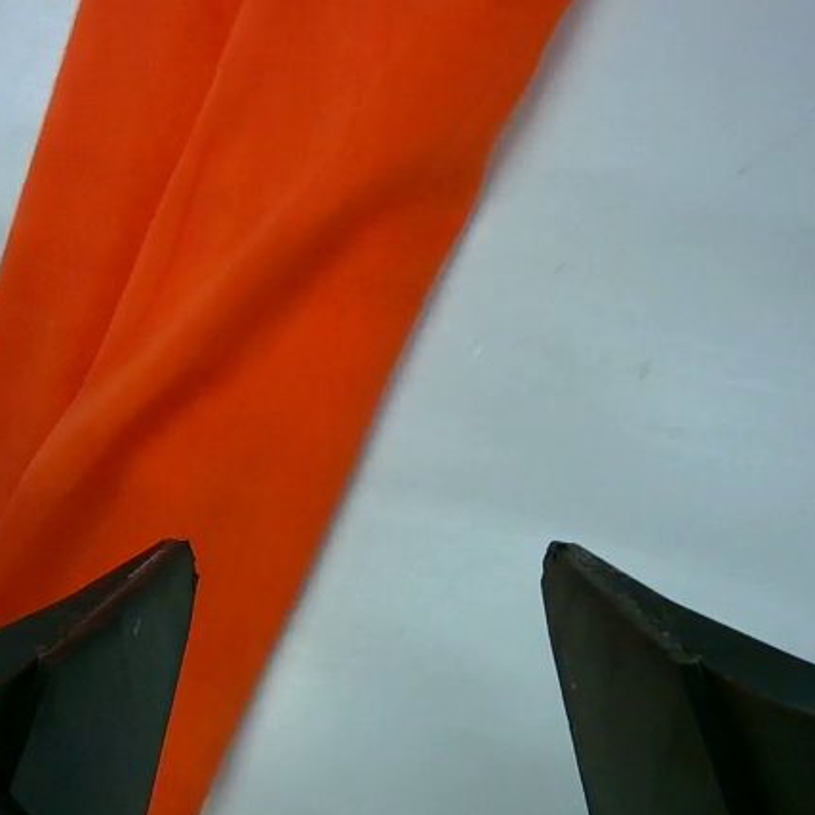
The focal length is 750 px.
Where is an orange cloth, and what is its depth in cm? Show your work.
Location: (254, 176)
Opposite edges: (6, 255), (370, 420)
Span in pixels = sqrt((370 - 6)^2 + (420 - 255)^2) = 400 px
Actual span: about 13.7 cm
Depth = focal length * actual span / span in pixels = 750 * 13.7 / 400 = 25.7 cm
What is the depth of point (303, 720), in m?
0.259
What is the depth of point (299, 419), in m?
0.245
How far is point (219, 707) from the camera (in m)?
0.255
